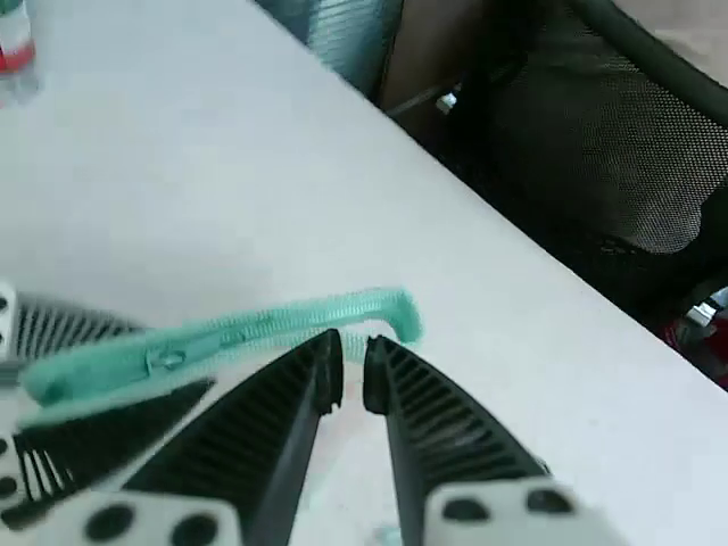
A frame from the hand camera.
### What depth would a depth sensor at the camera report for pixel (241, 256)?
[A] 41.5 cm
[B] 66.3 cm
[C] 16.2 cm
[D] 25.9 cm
[A] 41.5 cm

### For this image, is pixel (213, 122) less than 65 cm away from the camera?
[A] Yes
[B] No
[A] Yes

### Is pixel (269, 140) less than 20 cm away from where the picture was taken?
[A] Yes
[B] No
[B] No

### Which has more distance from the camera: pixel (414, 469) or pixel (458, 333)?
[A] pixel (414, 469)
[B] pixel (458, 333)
[B] pixel (458, 333)

